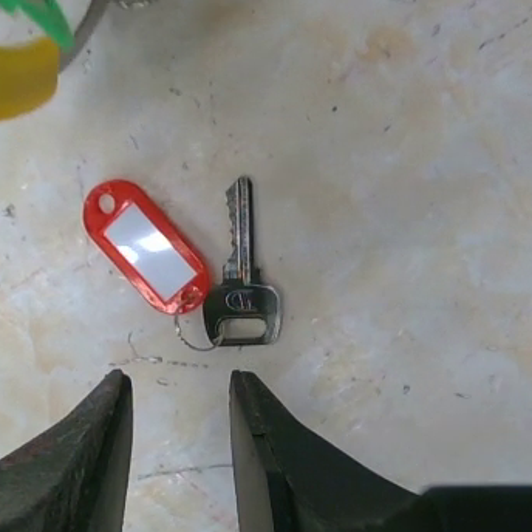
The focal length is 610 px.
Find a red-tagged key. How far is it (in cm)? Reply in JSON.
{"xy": [129, 228], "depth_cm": 19.0}
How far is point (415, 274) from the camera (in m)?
0.187
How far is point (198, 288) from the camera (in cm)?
19.1
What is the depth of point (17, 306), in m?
0.199
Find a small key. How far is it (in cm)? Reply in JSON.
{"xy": [242, 297], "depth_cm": 19.1}
